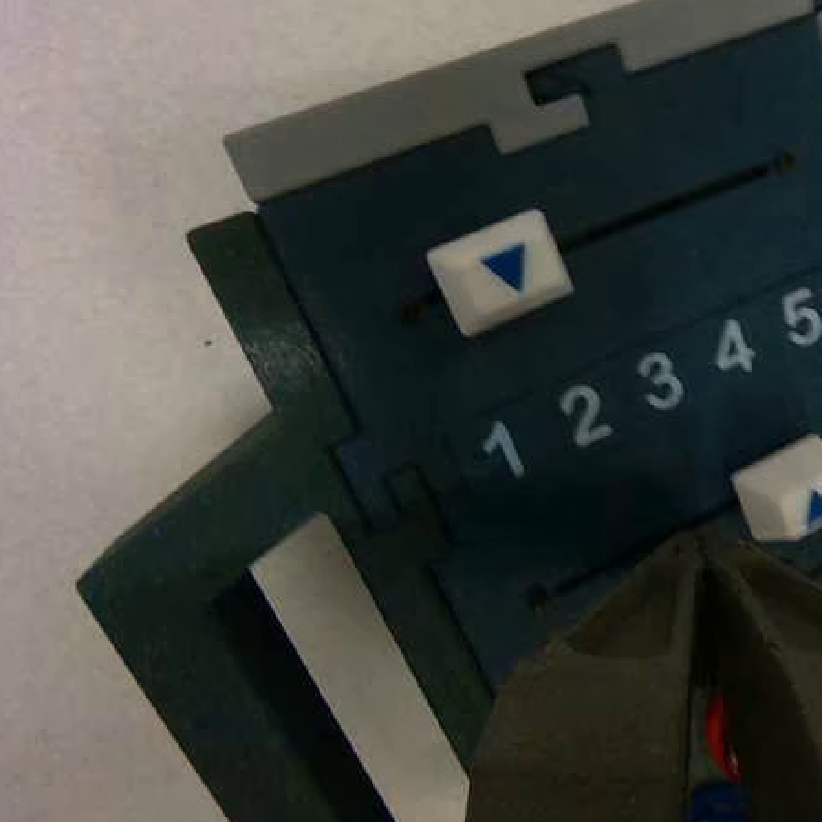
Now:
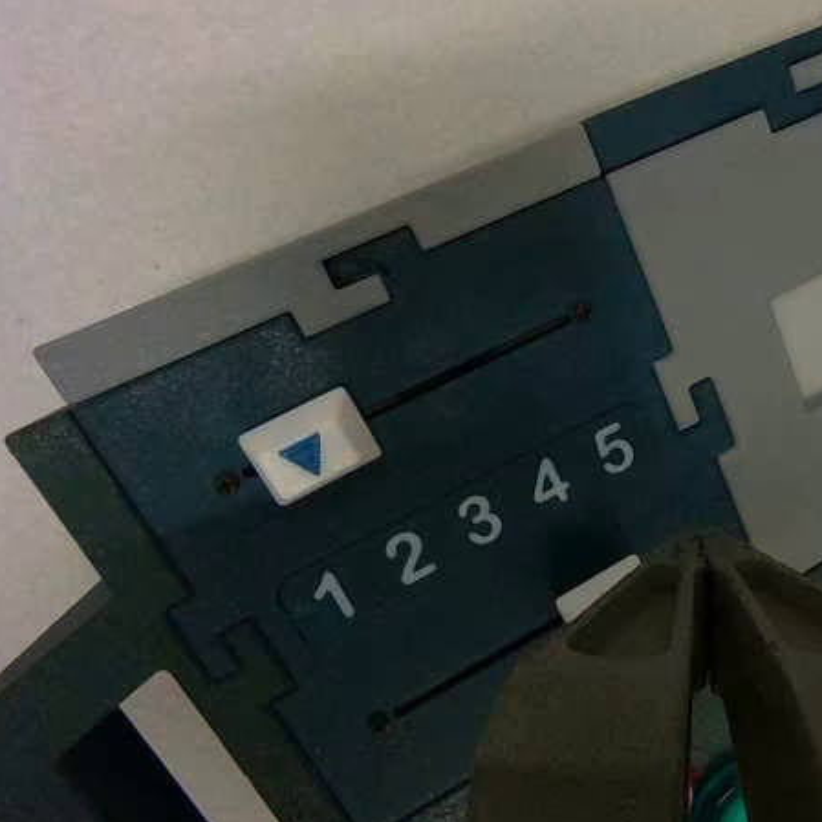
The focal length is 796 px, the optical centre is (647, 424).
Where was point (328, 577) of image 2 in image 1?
[500, 428]
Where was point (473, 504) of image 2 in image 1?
[654, 362]
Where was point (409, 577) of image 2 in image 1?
[583, 438]
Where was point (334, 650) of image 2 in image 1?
[499, 512]
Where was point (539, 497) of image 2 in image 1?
[722, 362]
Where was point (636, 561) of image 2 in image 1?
[813, 444]
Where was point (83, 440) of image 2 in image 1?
[265, 246]
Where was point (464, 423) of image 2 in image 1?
[653, 271]
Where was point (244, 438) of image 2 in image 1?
[432, 255]
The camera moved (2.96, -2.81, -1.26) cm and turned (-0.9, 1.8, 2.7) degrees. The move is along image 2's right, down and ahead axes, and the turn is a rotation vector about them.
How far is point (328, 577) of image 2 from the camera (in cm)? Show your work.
In image 1: (500, 428)
Lens distortion: small
Corrected for the turn = (500, 428) rotated by (0.9, -1.8, -2.7) degrees = (474, 423)
Parallax in y = 423 - 577 = -154 px
Pixels from centre = 423 - 424 = -1 px
Depth = (focal length · move down - pixels from centre · move ahead) / parallax = (796 · (-2.81) - (-1) · (-1.26)) / (-154) = (-2236.76 - 1.26) / (-154) = -2238.02 / (-154) = 14.5 cm
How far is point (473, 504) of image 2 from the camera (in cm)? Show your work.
In image 1: (654, 362)
Lens distortion: small
Corrected for the turn = (654, 362) rotated by (0.9, -1.8, -2.7) degrees = (626, 350)
Parallax in y = 350 - 504 = -154 px
Pixels from centre = 350 - 424 = -74 px
Depth = (focal length · move down - pixels from centre · move ahead) / parallax = (796 · (-2.81) - (-74) · (-1.26)) / (-154) = (-2236.76 - 93.24) / (-154) = -2330 / (-154) = 15.1 cm
